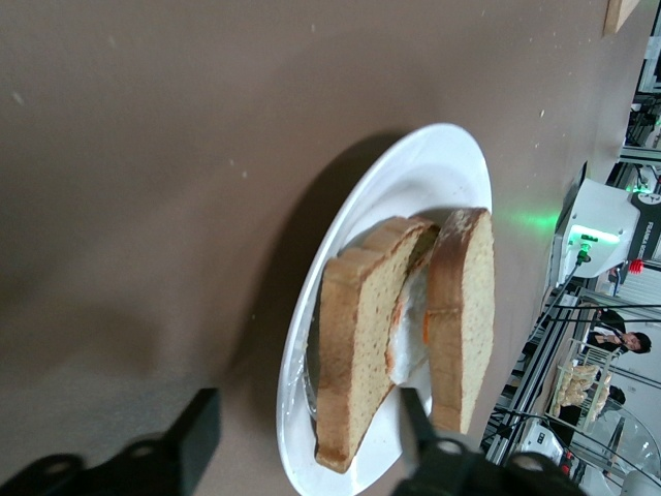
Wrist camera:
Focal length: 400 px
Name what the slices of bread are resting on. a white plate
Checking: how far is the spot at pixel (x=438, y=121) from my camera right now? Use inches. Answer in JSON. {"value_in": 10.4}
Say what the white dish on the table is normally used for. holding or serving food
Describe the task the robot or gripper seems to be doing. It seems to be handling bread slices on a plate, perhaps making a sandwich.
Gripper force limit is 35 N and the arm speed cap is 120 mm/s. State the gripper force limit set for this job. 35 N
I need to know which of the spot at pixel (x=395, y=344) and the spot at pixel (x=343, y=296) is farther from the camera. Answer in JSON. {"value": "spot at pixel (x=395, y=344)"}
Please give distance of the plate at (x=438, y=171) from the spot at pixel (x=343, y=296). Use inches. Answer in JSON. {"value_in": 4.3}
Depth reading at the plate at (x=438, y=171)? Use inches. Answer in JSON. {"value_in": 9.0}
